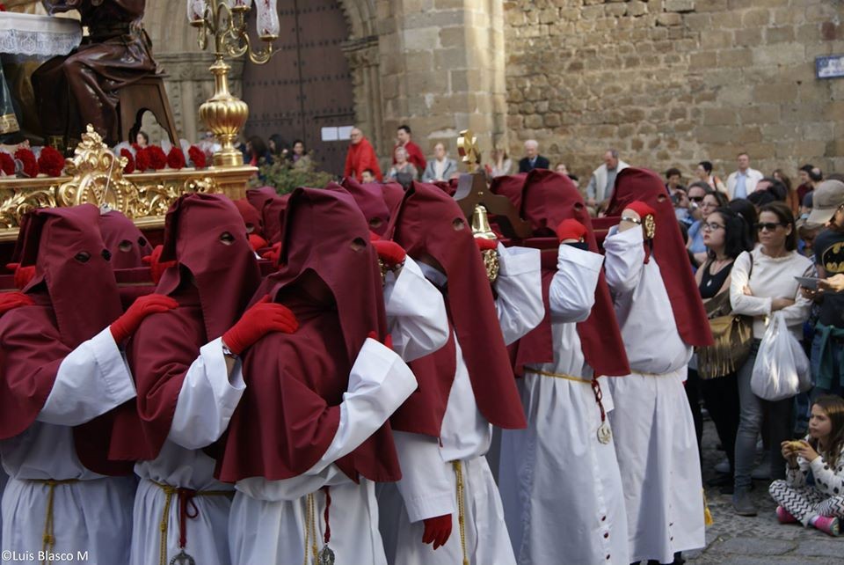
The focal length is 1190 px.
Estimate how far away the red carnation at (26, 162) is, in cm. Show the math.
Endpoints: (25, 147), (25, 176)
True size ≈ 16.7 cm
Size in pixels = 176 - 147 = 29 px
Depth = focal length · true size / size in pixels = 1190 · 16.7 / 29 = 685.3 cm
